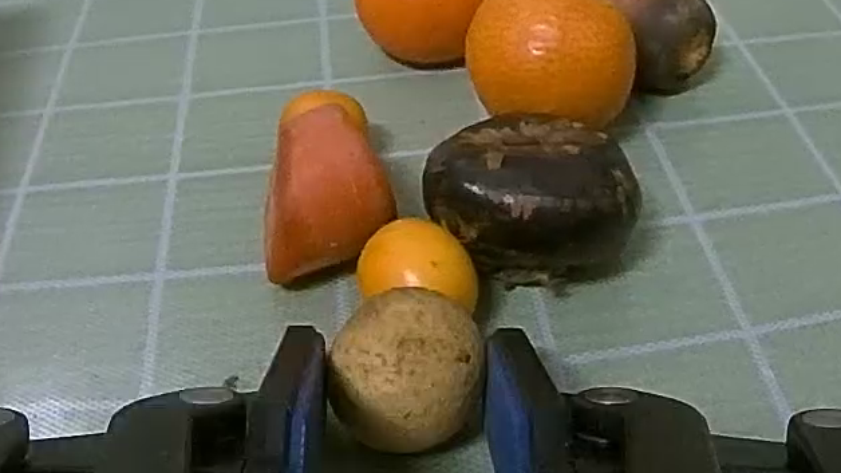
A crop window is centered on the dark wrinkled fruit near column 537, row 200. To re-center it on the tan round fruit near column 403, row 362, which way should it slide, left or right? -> left
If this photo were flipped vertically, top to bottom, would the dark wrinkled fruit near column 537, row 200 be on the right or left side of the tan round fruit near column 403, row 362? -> right
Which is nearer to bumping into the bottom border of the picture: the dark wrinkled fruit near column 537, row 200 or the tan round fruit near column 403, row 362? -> the tan round fruit
